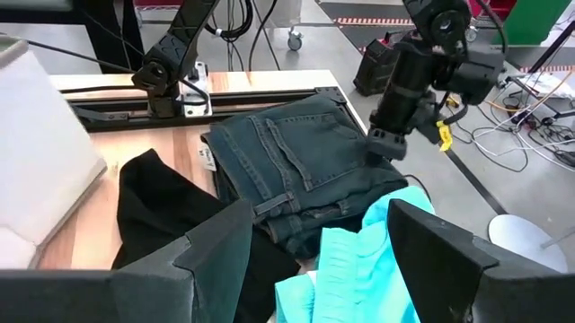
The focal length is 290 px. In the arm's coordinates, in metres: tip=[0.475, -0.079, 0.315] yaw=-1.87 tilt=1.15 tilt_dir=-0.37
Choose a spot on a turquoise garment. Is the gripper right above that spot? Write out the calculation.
Turquoise garment: pixel (349, 260)
Where the gripper would land: below the image
Error right in the image ≈ 0.100 m
Error up in the image ≈ 0.104 m
Image right, in the arm's axes = (cos(yaw), sin(yaw)) = (cos(-1.87), sin(-1.87)) = (-0.295, -0.956)
Image up, in the arm's axes = (-sin(yaw), cos(yaw)) = (0.956, -0.295)
Move = error right · image right + error up · image up = 0.100 · (-0.295, -0.956) + 0.104 · (0.956, -0.295) = (0.070, -0.126) m
Target = tip + move = (0.475, -0.079) + (0.070, -0.126) = (0.545, -0.205) m
Distance to move = √(0.070² + (-0.126)²) = 0.144 m
Lined up (within 0.02 m)? 0.144 ≥ 0.02, so no
